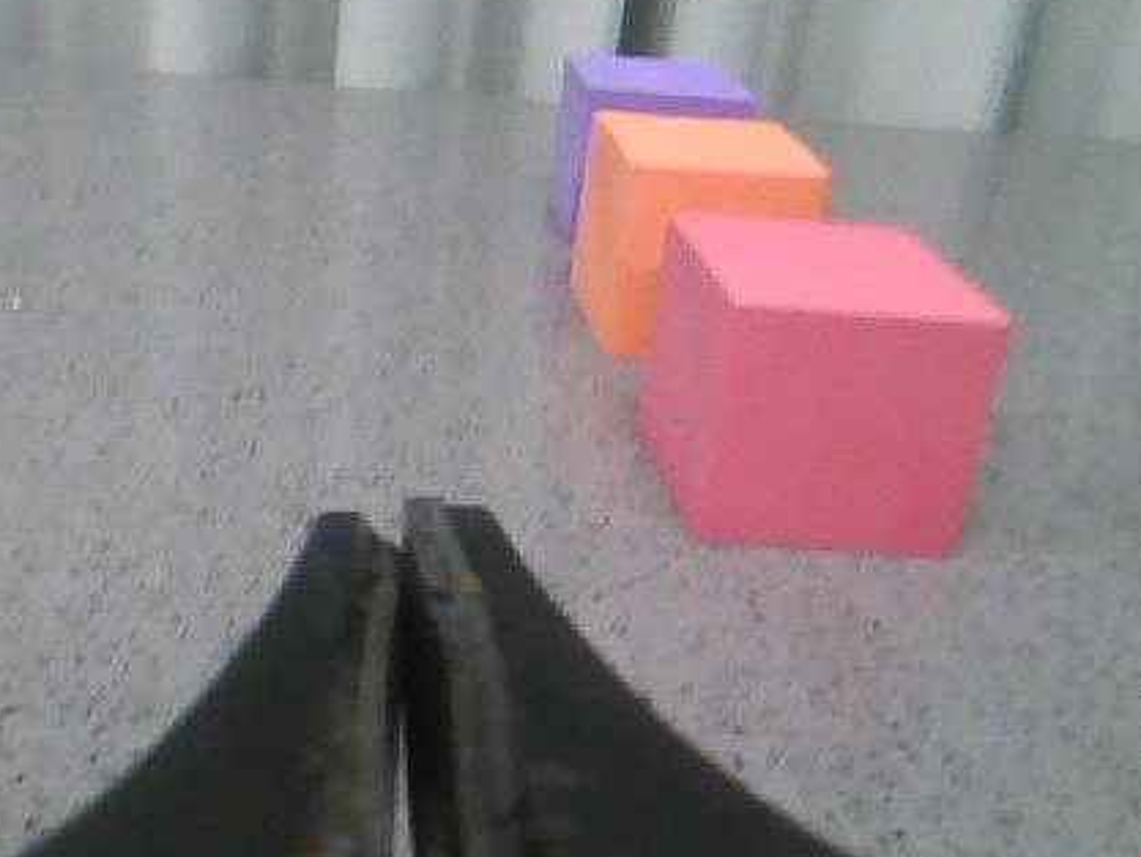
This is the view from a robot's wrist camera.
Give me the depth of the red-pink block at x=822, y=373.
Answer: roughly 29.0 cm
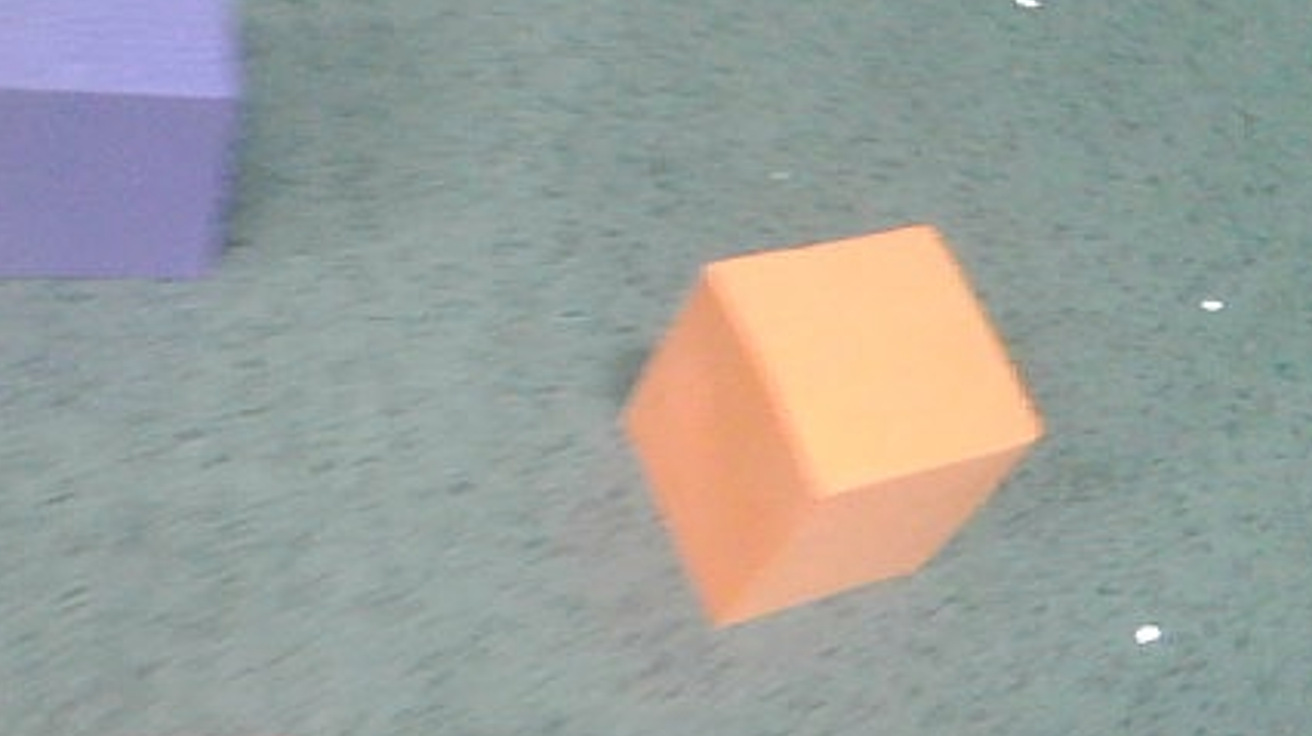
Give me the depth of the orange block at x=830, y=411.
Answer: roughly 31.6 cm
